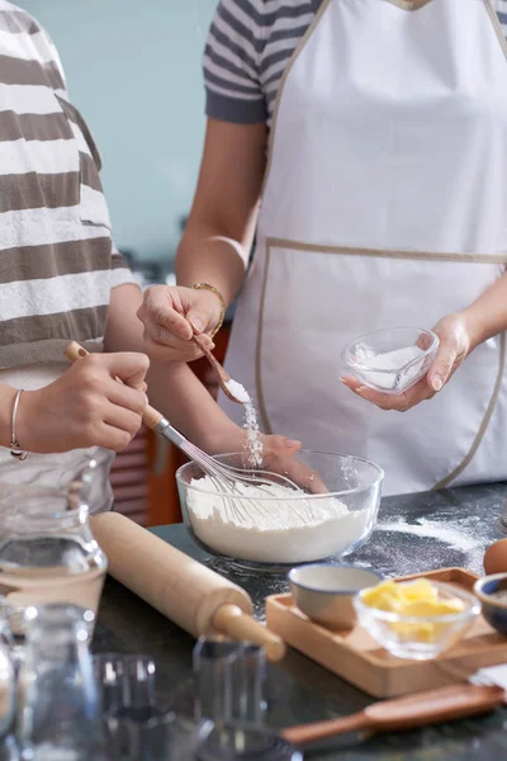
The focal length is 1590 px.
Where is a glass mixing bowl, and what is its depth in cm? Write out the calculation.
Position in the image: (283, 510)
Edge pixels: (184, 518), (379, 500)
Size in pixels = sqrt((379 - 184)^2 + (518 - 500)^2) = 196 px
True size: about 20.1 cm
Depth = focal length * true size / size in pixels = 1590 * 20.1 / 196 = 163.1 cm
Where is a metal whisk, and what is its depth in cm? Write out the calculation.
Position in the image: (212, 466)
Edge pixels: (65, 354), (306, 519)
Size in pixels = sqrt((306 - 65)^2 + (519 - 354)^2) = 292 px
True size: about 31.7 cm
Depth = focal length * true size / size in pixels = 1590 * 31.7 / 292 = 172.6 cm
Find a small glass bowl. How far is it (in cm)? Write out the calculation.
Position in the image: (418, 627)
Edge pixels: (366, 630), (473, 620)
Size in pixels = sqrt((473 - 366)^2 + (630 - 620)^2) = 107 px
True size: about 9.0 cm
Depth = focal length * true size / size in pixels = 1590 * 9.0 / 107 = 133.7 cm
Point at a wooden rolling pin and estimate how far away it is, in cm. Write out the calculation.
Position in the image: (179, 584)
Edge pixels: (90, 523), (283, 655)
Size in pixels = sqrt((283 - 90)^2 + (655 - 523)^2) = 234 px
True size: about 21.8 cm
Depth = focal length * true size / size in pixels = 1590 * 21.8 / 234 = 148.1 cm
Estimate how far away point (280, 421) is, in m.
2.187
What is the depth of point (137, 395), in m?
1.645
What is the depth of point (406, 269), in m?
2.072
